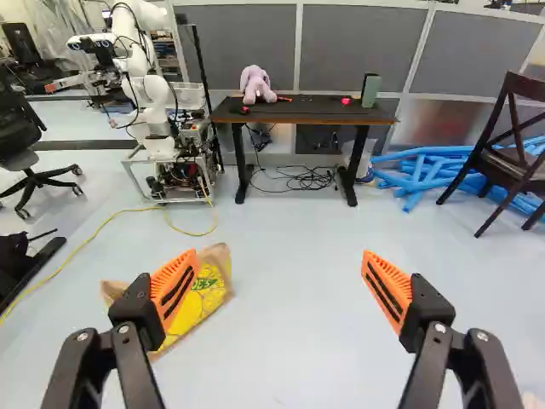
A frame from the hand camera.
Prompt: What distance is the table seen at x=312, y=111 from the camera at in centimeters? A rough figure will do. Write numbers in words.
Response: one hundred twenty-eight centimetres

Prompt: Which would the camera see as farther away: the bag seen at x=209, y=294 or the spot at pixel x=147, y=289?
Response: the bag seen at x=209, y=294

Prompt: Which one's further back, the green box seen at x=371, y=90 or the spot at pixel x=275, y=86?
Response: the spot at pixel x=275, y=86

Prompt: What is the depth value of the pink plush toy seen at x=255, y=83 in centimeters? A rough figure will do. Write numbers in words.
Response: one hundred thirty-two centimetres

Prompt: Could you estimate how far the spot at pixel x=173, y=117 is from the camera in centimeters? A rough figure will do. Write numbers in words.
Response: one hundred twenty-four centimetres

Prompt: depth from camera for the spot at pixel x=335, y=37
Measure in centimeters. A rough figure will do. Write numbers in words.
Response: one hundred forty centimetres

